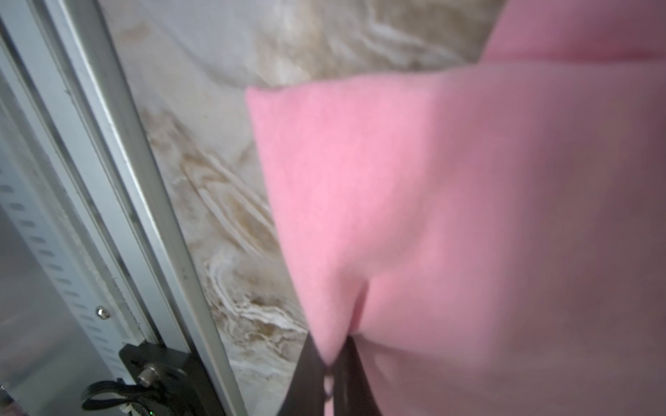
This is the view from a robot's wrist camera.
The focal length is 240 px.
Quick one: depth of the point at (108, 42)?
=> About 8.4 cm
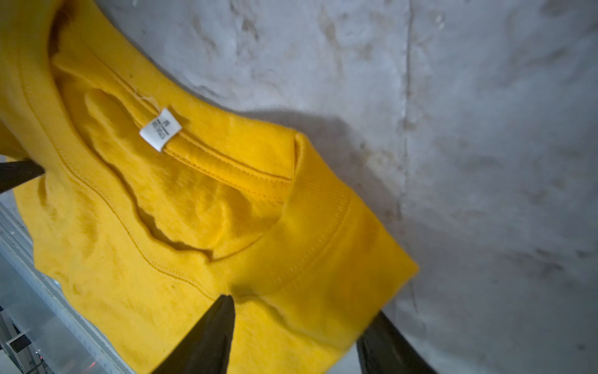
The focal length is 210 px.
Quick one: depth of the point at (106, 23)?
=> About 9.9 cm
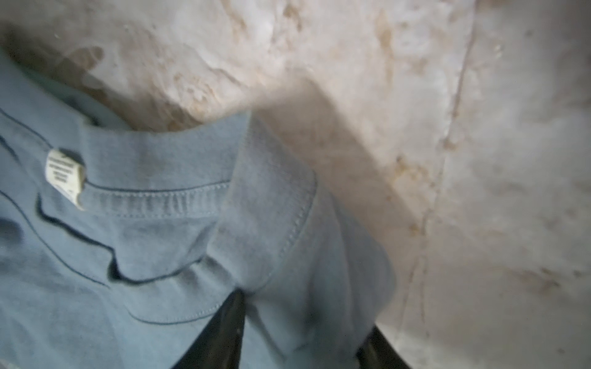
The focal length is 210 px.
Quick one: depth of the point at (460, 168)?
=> About 6.9 cm
